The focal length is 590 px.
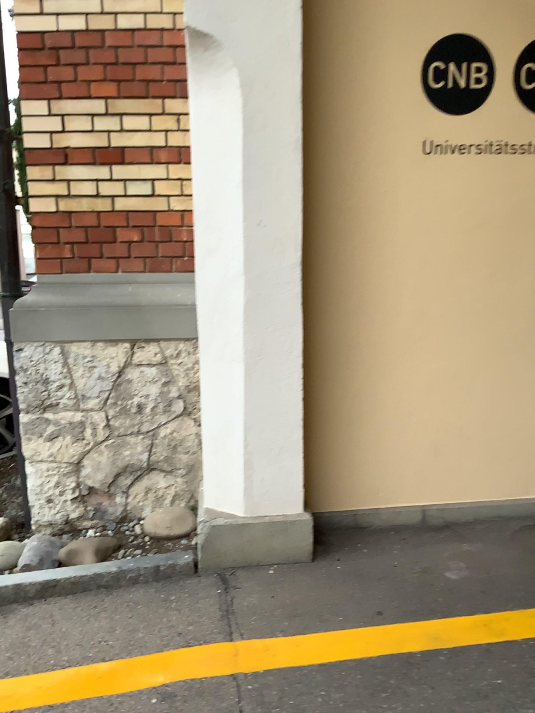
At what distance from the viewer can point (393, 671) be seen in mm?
1928

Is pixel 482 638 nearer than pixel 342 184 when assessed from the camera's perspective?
Yes

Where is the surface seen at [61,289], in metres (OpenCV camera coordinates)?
(-0.96, -0.28, 2.76)

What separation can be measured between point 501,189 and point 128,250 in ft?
5.68

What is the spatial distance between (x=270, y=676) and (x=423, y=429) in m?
1.35

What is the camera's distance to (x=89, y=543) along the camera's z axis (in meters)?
2.72

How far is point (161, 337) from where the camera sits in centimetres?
280

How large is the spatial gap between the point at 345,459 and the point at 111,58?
2.12 meters

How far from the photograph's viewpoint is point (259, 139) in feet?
7.41

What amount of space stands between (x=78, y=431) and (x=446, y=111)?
7.30 ft

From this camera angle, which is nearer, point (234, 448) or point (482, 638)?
point (482, 638)

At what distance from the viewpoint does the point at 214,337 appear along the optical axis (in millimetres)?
2475

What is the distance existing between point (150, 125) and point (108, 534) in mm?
1911

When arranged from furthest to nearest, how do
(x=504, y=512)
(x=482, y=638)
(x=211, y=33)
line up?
(x=504, y=512) → (x=211, y=33) → (x=482, y=638)

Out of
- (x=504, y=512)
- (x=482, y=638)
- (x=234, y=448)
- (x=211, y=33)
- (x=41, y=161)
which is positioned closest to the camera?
(x=482, y=638)

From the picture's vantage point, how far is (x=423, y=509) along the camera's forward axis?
2896mm

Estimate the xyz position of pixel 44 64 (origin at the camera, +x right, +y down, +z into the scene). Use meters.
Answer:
(-0.99, -1.27, 2.64)

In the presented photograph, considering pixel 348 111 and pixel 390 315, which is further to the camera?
pixel 390 315

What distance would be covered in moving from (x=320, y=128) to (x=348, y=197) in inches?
12.4

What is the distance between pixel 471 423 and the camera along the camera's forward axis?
2.85m

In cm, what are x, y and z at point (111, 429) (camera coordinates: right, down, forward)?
(-75, 39, 286)

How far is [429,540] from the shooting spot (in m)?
2.74

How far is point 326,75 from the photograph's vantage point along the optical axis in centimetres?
248
